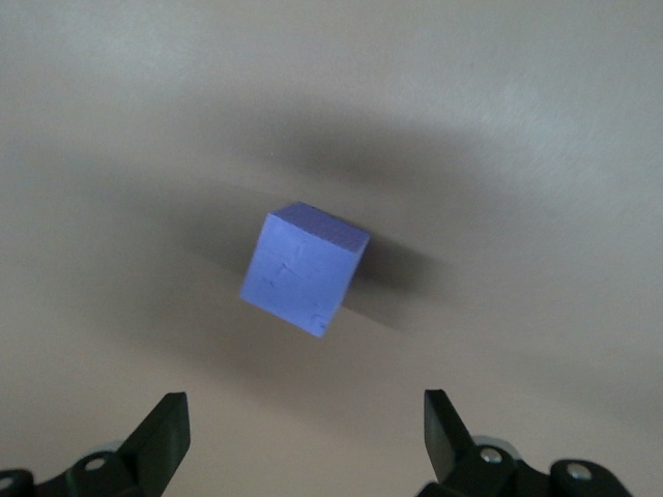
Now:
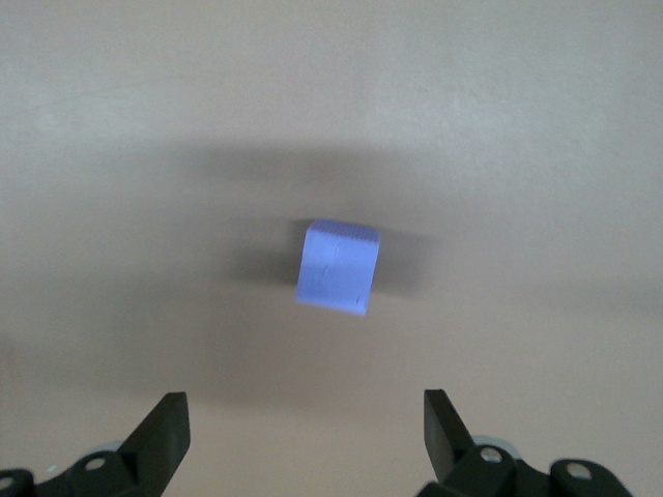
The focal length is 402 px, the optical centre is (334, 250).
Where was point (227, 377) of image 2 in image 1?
[162, 359]
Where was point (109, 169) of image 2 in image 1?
[70, 85]
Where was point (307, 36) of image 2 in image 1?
out of view
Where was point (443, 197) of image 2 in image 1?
[462, 212]
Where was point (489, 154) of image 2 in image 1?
[536, 170]
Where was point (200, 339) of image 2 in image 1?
[140, 308]
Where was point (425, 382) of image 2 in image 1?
[385, 429]
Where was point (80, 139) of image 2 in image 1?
[42, 40]
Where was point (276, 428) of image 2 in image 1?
[205, 429]
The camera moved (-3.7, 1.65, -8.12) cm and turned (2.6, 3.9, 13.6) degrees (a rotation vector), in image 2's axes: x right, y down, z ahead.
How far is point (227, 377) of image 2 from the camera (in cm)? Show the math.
In image 1: (162, 359)
Lens distortion: small
Corrected for the turn = (162, 359) rotated by (-2.6, -3.9, -13.6) degrees = (160, 425)
Parallax in x = 160 − 227 = -67 px
Pixels from centre = 160 − 334 = -174 px
Depth = (focal length × move right − pixels from centre × move ahead) ÷ parallax = (402 × (-3.7) − (-174) × (-8.12)) ÷ (-67) = (-1487.4 − 1412.88) ÷ (-67) = -2900.28 ÷ (-67) = 43.3 cm
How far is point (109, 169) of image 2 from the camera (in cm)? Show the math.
In image 1: (70, 85)
Lens distortion: small
Corrected for the turn = (70, 85) rotated by (-2.6, -3.9, -13.6) degrees = (2, 170)
Parallax in x = 2 − 109 = -107 px
Pixels from centre = 2 − 334 = -332 px
Depth = (focal length × move right − pixels from centre × move ahead) ÷ parallax = (402 × (-3.7) − (-332) × (-8.12)) ÷ (-107) = (-1487.4 − 2695.84) ÷ (-107) = -4183.24 ÷ (-107) = 39.1 cm
